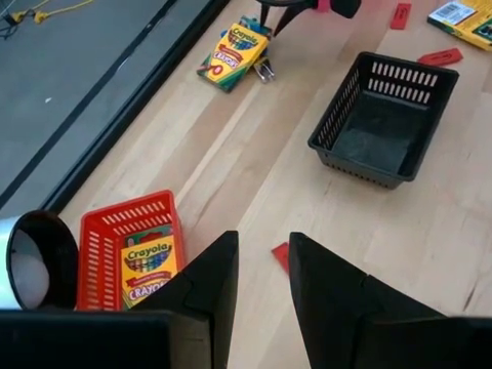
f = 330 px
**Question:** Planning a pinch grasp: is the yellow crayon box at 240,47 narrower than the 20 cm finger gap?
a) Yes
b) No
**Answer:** a)

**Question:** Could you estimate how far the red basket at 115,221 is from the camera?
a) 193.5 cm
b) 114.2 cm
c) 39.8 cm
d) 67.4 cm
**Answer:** c)

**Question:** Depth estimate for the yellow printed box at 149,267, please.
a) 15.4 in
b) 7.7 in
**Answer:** a)

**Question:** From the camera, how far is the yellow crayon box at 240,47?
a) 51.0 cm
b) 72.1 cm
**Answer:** a)

